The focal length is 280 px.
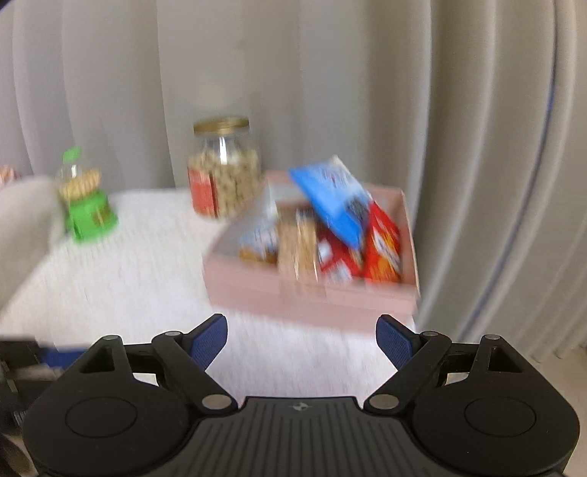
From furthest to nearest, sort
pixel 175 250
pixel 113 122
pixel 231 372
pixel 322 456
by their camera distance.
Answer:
pixel 113 122, pixel 175 250, pixel 231 372, pixel 322 456

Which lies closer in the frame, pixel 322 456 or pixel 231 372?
pixel 322 456

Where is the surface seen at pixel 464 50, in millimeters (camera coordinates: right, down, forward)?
(203, -231, 240)

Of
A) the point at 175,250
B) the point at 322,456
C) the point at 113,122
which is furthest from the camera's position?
the point at 113,122

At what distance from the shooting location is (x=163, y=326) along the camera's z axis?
0.22m

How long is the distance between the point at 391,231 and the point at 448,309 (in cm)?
34.9

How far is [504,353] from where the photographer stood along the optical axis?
66mm

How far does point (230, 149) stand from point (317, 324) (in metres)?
0.27

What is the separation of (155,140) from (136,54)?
0.583 ft

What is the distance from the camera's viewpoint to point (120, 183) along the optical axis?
0.51m

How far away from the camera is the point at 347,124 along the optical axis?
0.40m

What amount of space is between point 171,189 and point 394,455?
0.55m

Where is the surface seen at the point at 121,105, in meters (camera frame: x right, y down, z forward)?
(-0.326, -0.254, 0.424)

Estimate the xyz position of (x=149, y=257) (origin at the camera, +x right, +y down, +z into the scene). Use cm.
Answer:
(-17.9, 2.2, 32.0)

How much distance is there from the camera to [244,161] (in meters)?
0.40

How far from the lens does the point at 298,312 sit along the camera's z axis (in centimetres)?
26.2

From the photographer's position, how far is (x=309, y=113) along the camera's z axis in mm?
393

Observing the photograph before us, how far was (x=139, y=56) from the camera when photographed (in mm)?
379

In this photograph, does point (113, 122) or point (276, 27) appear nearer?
point (276, 27)

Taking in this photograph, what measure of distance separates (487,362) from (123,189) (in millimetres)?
629

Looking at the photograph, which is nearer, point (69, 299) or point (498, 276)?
point (69, 299)

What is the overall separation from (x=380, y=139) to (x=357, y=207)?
0.589 ft

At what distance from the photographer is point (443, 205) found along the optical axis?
410 millimetres
